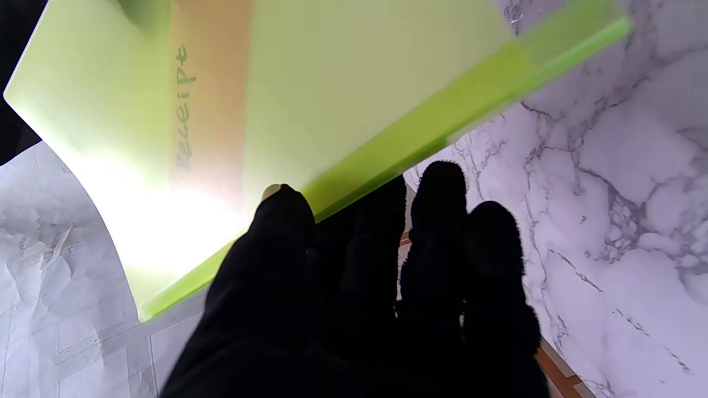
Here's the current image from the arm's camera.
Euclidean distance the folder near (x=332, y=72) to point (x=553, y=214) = 22.3 cm
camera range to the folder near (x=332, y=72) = 15.8 cm
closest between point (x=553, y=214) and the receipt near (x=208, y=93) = The receipt near (x=208, y=93)
